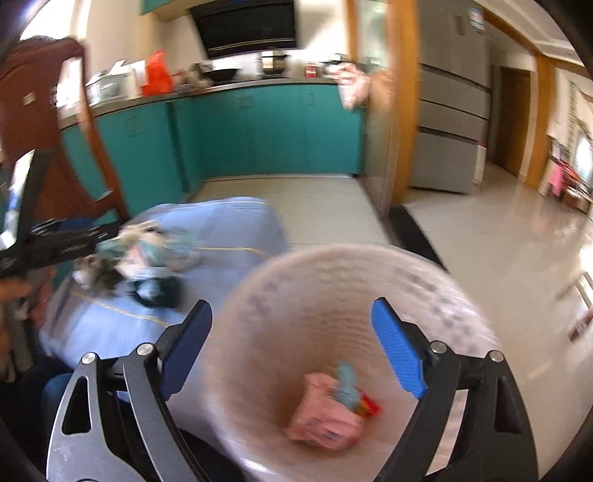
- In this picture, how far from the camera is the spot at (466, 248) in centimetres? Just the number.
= 101.9
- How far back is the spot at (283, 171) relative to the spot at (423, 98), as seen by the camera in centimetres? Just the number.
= 56.6
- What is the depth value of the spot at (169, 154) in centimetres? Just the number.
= 118.6
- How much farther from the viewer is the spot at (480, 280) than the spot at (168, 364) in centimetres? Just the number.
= 75.8
